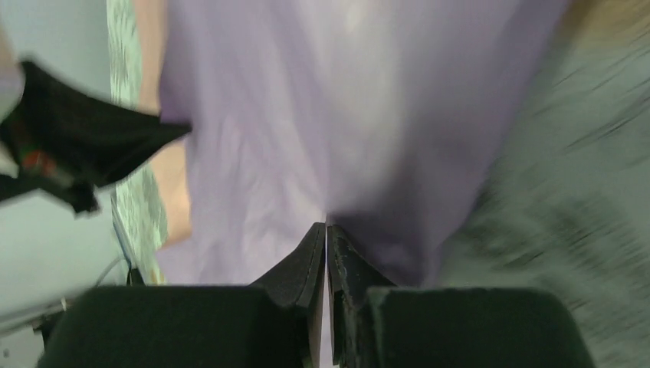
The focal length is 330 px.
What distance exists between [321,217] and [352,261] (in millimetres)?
73

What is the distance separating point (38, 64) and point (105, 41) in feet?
1.46

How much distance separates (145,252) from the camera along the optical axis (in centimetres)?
52.2

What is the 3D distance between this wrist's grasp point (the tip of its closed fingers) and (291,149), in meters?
0.05

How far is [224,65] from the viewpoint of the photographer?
8.52 inches

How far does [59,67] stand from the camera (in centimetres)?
52.8

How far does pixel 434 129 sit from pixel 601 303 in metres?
0.07

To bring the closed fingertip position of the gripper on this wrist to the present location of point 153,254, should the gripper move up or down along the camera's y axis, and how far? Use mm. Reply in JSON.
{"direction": "down", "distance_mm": 79}

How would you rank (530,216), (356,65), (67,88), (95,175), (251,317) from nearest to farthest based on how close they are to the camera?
(251,317), (530,216), (356,65), (67,88), (95,175)

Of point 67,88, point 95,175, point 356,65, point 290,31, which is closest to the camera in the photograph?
point 356,65

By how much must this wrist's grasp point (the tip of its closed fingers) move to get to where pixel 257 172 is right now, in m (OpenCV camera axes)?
(-0.044, -0.028, 0.058)

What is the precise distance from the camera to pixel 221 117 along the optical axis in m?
0.23

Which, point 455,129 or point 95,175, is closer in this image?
point 455,129

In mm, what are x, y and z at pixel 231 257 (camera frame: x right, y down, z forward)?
(-74, 53, 251)

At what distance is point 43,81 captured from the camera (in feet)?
0.61

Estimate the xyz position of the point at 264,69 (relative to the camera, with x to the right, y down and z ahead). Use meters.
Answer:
(-0.036, -0.067, 0.188)

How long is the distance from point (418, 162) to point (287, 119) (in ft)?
0.28

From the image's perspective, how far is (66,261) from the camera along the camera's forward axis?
0.73 m

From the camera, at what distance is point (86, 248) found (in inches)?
29.12

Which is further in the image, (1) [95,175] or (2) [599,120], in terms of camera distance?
(1) [95,175]

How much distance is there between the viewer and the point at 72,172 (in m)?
0.20

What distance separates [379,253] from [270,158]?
0.09 m

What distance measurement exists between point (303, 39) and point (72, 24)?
55.5 cm

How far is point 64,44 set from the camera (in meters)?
0.52

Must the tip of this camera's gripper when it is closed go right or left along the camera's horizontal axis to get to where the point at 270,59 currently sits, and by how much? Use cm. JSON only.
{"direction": "left", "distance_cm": 3.1}

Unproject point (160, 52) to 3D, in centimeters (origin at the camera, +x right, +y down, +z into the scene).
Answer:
(-16.6, -13.4, 32.6)

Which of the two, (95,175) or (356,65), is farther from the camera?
(95,175)
